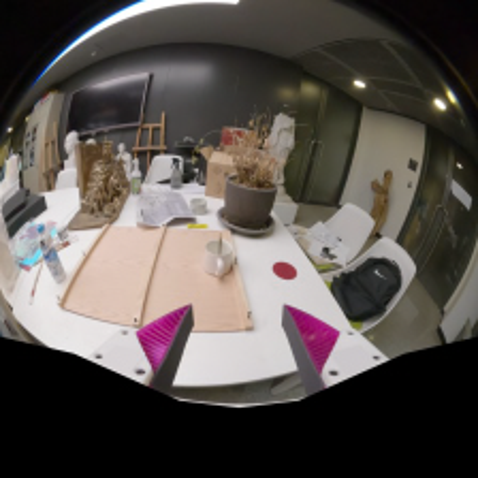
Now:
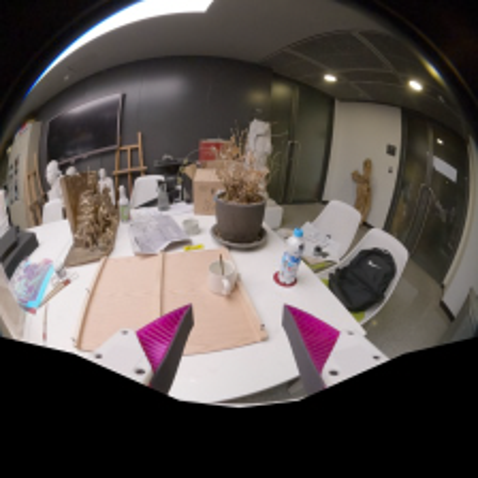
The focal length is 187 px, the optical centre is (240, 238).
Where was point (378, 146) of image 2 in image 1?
[401, 159]
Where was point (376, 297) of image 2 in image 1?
[377, 309]
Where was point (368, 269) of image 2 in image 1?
[373, 278]
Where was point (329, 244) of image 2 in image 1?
[338, 247]
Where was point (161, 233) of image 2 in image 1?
[167, 209]
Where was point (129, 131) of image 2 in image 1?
[153, 110]
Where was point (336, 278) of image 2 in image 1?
[339, 282]
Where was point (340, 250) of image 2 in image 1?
[348, 255]
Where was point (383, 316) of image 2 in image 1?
[380, 331]
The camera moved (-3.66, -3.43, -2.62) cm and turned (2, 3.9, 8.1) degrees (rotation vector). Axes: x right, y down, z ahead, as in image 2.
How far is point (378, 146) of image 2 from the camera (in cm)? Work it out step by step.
Match in image 1: (401, 159)
Lens distortion: too large to triangulate
Depth by eye ≈ 248.3 cm
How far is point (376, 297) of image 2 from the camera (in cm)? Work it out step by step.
Match in image 1: (377, 309)
Lens distortion: too large to triangulate
Depth by eye ≈ 79.5 cm
